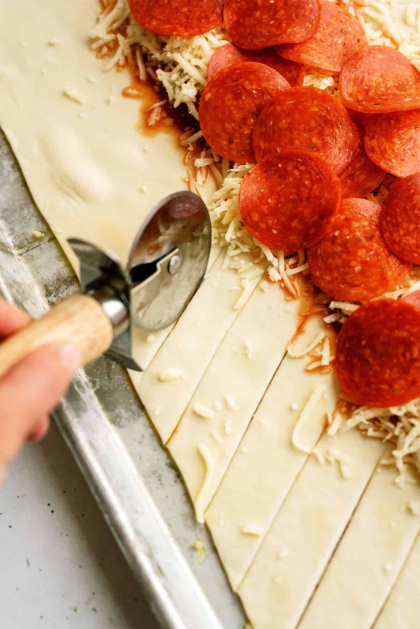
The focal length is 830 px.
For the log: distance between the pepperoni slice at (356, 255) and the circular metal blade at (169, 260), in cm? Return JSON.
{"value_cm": 8}
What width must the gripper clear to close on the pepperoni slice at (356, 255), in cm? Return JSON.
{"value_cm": 4}
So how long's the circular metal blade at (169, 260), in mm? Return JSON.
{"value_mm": 57}
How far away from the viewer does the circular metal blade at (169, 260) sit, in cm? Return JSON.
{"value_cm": 32}
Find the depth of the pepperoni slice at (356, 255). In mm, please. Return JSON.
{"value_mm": 334}
